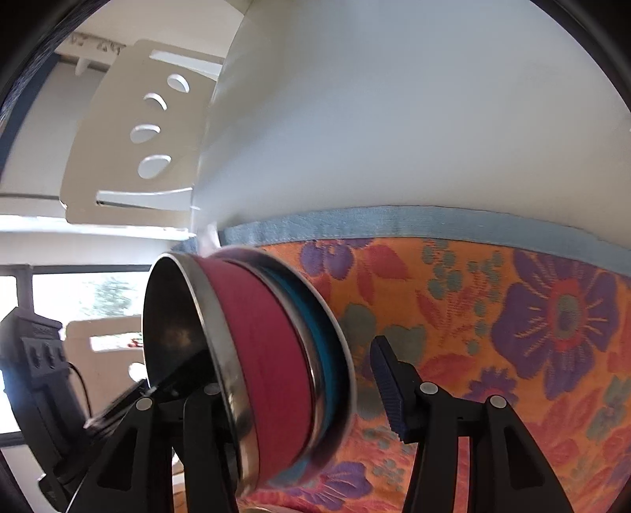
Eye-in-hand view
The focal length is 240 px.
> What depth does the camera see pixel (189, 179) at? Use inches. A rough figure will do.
about 12in
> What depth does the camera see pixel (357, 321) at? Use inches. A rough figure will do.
about 6in
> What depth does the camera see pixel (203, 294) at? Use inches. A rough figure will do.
about 3in
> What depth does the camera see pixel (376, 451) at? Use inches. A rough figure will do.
about 6in
